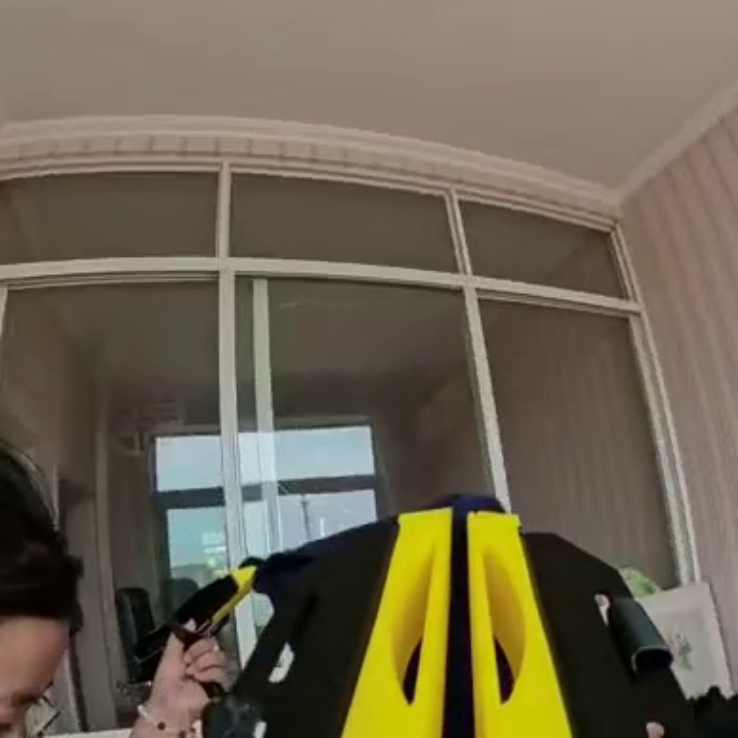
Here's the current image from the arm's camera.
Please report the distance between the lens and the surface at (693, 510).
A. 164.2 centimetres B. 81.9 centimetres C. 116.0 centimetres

A.

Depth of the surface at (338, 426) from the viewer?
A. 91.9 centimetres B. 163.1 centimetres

B.

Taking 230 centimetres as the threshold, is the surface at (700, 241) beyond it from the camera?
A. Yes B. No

B.

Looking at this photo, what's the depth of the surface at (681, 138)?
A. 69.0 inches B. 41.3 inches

A.

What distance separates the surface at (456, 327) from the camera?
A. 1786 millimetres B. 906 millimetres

A.

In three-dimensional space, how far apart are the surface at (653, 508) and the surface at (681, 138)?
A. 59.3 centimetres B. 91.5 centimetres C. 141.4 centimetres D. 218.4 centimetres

C.

